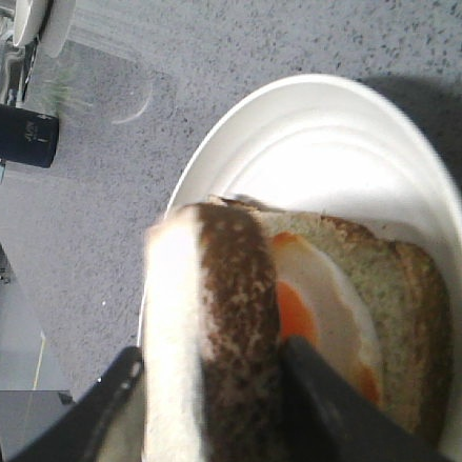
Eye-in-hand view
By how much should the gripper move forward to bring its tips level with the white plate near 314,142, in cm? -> Around 11.5 cm.
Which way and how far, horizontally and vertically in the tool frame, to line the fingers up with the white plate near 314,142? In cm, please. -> Right by 4.0 cm, up by 3.4 cm.
